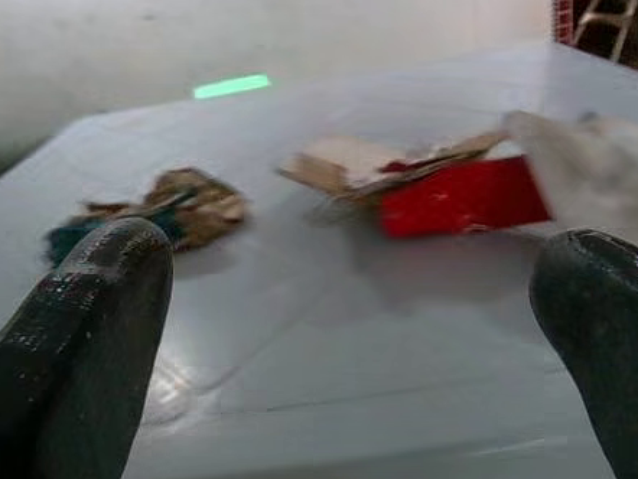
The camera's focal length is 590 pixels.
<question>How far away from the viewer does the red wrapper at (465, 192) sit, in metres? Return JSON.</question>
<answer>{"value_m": 0.342}</answer>
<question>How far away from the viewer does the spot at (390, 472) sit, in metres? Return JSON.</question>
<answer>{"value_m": 0.214}</answer>
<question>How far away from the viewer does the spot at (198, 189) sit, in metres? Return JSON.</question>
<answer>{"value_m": 0.420}</answer>
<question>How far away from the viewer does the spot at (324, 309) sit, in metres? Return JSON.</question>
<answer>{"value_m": 0.301}</answer>
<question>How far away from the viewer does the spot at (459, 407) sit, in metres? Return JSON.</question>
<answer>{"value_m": 0.223}</answer>
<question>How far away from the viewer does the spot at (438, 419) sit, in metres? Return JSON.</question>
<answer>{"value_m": 0.221}</answer>
